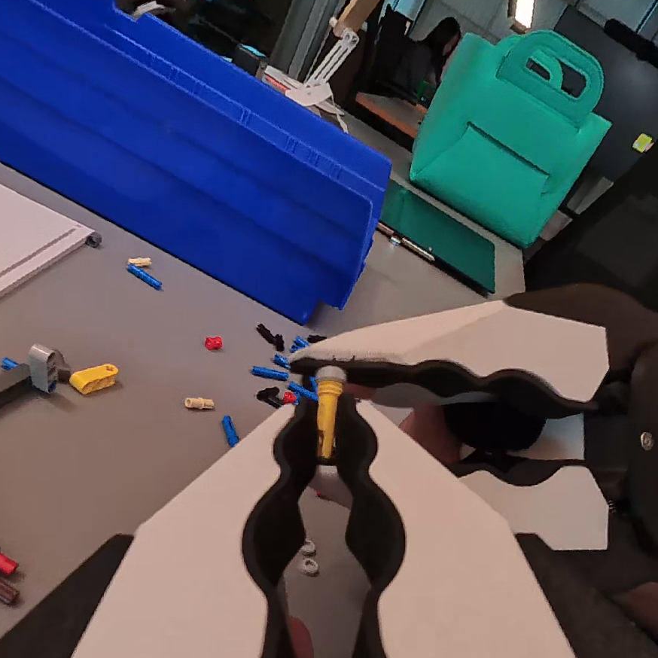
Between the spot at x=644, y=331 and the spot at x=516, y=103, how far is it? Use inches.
44.7
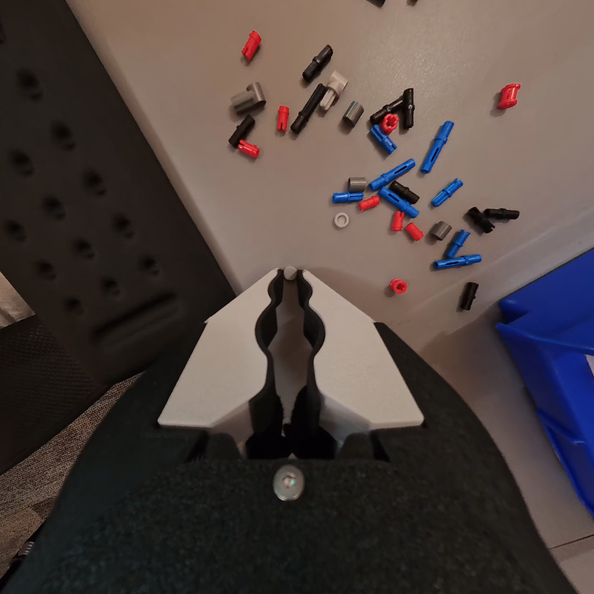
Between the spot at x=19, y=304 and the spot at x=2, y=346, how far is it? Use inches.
3.5
